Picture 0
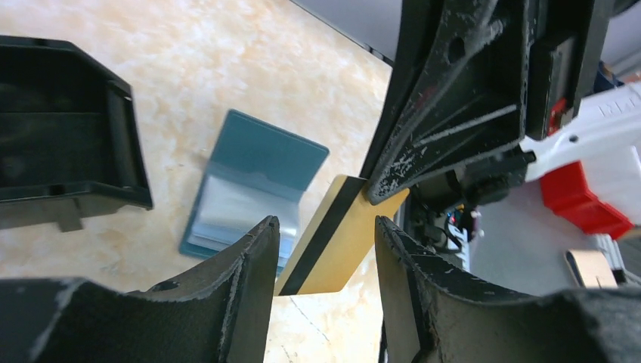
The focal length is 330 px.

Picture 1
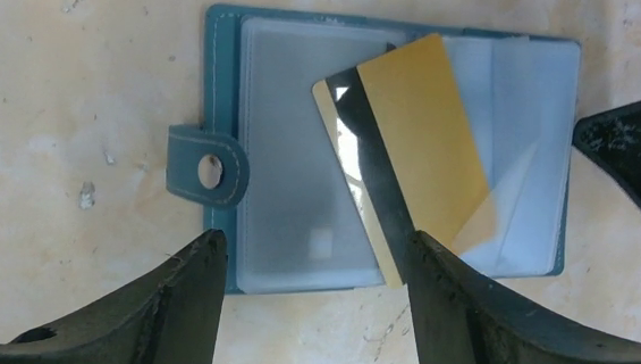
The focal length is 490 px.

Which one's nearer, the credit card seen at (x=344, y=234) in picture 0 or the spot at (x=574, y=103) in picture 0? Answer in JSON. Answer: {"answer": "spot at (x=574, y=103) in picture 0"}
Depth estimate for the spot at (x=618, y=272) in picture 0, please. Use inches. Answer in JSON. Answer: {"answer_in": 24.8}
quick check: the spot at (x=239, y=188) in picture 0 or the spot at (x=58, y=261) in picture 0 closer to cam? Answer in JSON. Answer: {"answer": "spot at (x=58, y=261) in picture 0"}
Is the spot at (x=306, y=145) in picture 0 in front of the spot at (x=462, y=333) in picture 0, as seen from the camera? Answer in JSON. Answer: {"answer": false}
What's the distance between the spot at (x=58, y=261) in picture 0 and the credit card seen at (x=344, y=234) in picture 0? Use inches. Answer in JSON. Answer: {"answer_in": 8.8}
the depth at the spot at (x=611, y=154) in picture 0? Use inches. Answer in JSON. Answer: {"answer_in": 21.6}
